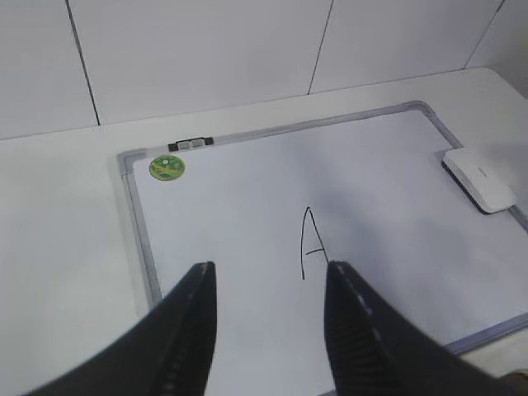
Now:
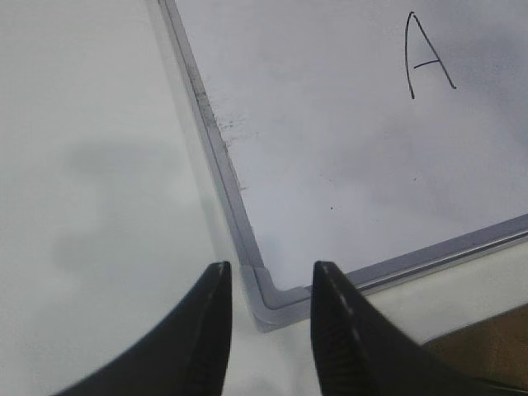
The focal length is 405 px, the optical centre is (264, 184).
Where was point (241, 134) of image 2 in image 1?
hidden
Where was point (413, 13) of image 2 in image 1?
[309, 208]
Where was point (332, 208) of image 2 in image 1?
[241, 372]
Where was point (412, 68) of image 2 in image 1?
[305, 254]
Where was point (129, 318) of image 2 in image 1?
out of view
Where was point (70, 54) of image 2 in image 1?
[46, 224]
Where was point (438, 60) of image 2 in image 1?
[323, 249]
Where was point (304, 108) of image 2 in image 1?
[228, 284]
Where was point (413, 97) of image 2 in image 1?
[304, 278]
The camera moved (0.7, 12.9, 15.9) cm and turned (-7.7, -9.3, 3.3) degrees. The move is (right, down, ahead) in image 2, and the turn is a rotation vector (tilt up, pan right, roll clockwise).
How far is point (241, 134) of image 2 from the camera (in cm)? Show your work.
Same point in image 1: hidden, so can't triangulate
Depth ~ 36.8 cm
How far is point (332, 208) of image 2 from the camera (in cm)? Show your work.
Same point in image 1: (241, 372)
Lens distortion: small
With the camera's turn undone = (241, 372) rotated by (7.7, 9.3, -3.3) degrees = (315, 309)
Parallax in y = 309 - 208 = 101 px
Pixels from centre = 309 - 184 = 125 px
Depth = (focal length * move down - pixels from centre * move ahead) / parallax = (405 * 12.9 - 125 * 15.9) / 101 = (5224.5 - 1987.5) / 101 = 3237 / 101 = 32.0 cm
